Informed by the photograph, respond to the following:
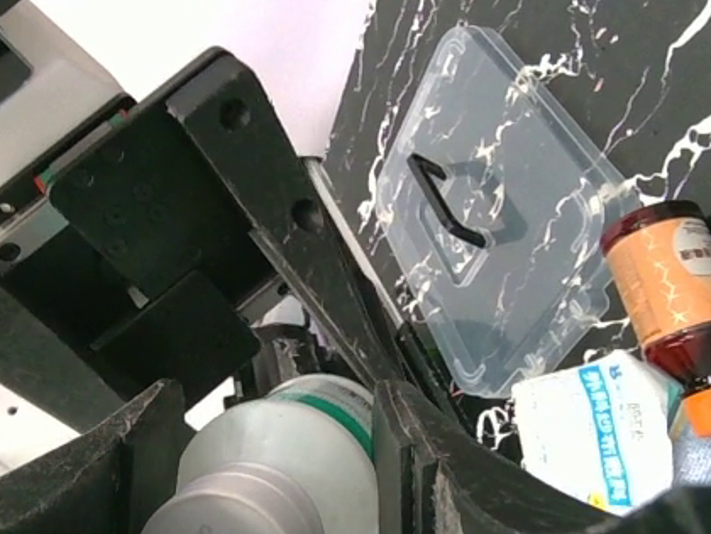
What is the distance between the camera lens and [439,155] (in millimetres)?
520

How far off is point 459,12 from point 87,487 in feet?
1.60

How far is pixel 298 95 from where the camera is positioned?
2.306 feet

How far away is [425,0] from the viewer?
1.793 feet

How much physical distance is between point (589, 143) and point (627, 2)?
0.239ft

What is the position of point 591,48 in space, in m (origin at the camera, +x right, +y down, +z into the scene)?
(0.131, -0.121, 0.387)

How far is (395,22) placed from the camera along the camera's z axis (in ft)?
1.94

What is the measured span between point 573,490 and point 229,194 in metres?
0.27

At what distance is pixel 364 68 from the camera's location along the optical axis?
64.3cm

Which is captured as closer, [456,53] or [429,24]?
[456,53]

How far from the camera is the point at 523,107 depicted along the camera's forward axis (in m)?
0.43

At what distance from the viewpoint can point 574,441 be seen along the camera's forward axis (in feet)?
1.17

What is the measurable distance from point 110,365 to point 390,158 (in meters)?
0.43

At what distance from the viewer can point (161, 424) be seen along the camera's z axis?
0.12 meters

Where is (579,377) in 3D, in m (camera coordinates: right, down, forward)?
(0.119, 0.059, 0.357)

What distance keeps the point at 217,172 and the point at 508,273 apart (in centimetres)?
30.4

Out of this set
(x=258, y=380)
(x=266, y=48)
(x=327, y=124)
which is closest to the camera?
(x=258, y=380)

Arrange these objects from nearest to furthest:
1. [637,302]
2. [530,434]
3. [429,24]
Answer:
[637,302] < [530,434] < [429,24]

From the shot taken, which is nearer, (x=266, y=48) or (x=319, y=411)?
(x=319, y=411)

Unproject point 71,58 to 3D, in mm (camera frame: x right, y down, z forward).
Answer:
(-72, -53, 168)

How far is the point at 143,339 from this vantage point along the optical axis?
188 mm

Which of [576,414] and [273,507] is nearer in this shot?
[273,507]

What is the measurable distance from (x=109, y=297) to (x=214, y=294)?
3.0 centimetres
